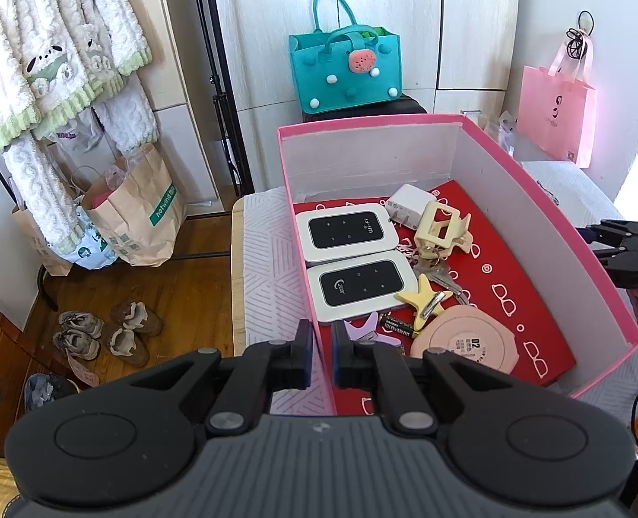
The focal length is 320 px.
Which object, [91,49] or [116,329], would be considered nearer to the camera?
[91,49]

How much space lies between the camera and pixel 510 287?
10.01 inches

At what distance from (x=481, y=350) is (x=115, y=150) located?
1244 mm

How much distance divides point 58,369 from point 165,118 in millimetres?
925

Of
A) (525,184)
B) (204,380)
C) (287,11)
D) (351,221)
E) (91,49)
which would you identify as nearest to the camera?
(204,380)

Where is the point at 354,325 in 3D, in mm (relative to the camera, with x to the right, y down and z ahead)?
(29, 54, 260)

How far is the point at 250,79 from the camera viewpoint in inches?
34.37

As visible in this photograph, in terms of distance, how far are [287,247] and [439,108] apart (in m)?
1.04

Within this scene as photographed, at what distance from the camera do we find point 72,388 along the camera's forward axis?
604 millimetres

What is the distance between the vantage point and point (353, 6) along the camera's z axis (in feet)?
2.45

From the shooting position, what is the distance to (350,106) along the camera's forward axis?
32.73 inches

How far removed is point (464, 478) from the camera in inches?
1.69

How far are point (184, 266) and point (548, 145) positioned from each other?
138.8 centimetres

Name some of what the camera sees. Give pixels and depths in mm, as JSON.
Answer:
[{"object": "pink box", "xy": [544, 210], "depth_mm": 218}, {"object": "pink round case", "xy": [466, 344], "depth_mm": 207}, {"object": "pink shopping bag", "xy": [559, 109], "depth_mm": 719}]

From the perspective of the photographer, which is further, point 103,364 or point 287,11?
point 103,364

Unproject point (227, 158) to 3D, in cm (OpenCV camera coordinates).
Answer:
(-37.1, -40.7, 123.0)

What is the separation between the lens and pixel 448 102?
1.05m

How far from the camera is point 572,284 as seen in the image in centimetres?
19.6
